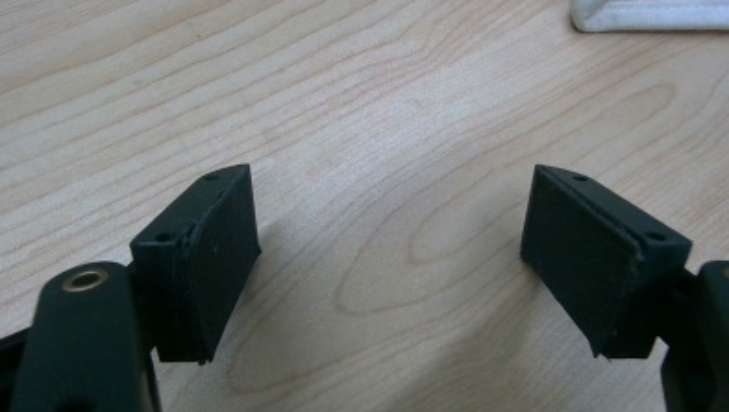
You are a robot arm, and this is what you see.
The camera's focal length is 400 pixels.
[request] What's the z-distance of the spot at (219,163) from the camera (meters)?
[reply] Around 0.115 metres.
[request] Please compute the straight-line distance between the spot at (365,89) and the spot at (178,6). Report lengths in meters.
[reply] Around 0.074 metres.
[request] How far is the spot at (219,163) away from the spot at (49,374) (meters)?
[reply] Around 0.080 metres.
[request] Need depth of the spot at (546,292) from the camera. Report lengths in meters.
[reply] Around 0.101 metres.
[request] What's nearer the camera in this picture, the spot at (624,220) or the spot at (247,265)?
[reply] The spot at (624,220).
